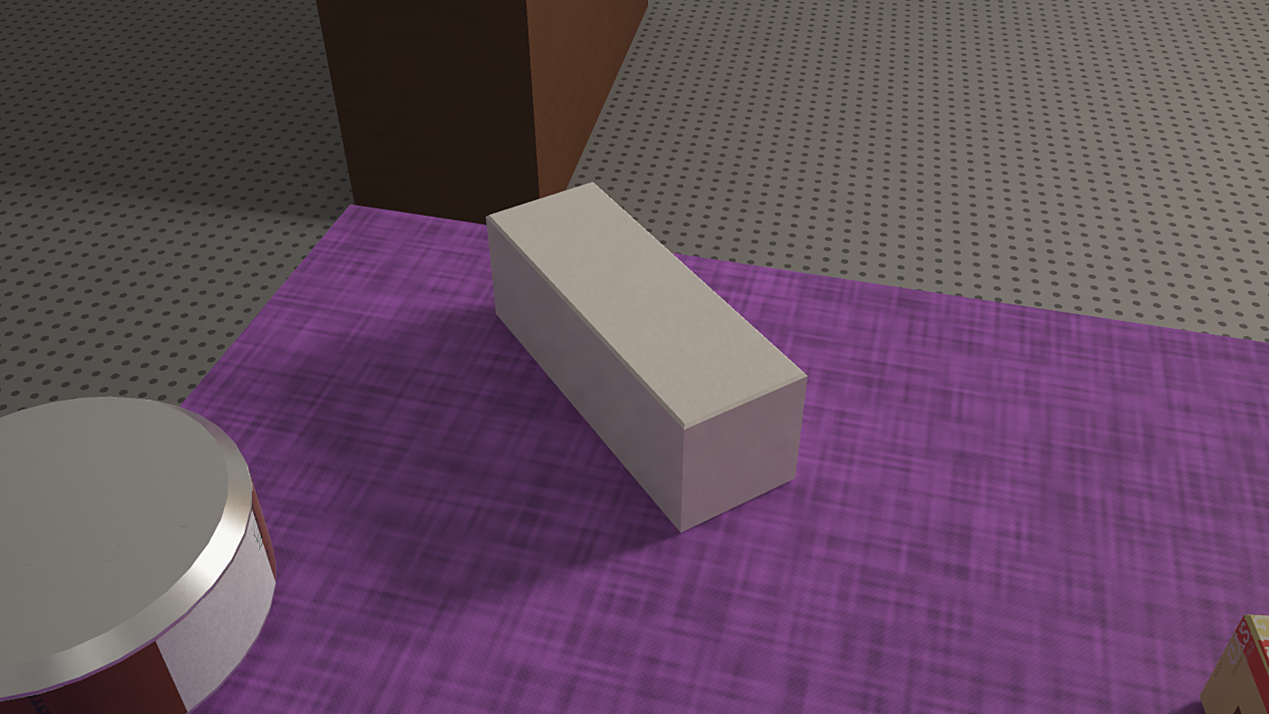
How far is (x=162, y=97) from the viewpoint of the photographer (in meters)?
1.878

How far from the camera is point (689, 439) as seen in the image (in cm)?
26.7

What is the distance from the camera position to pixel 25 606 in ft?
0.748

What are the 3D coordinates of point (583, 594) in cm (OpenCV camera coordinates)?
(-1.2, 5.7, 27.3)

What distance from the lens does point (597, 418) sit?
310mm

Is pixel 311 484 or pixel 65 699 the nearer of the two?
pixel 65 699

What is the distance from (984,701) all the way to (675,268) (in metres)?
0.133

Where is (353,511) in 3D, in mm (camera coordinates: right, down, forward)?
(-72, 40, 294)

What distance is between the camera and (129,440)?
0.264m

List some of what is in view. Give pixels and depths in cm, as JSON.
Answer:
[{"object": "block", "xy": [647, 353], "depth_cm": 28.4}]

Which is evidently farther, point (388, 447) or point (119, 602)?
point (388, 447)

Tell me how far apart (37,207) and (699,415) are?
5.334ft

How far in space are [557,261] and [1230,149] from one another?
1.718 metres

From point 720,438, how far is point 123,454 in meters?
0.137

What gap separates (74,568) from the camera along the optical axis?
0.772 ft

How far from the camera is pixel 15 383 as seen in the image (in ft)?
4.388

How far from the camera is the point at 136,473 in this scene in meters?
0.256

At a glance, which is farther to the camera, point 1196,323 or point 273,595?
point 1196,323
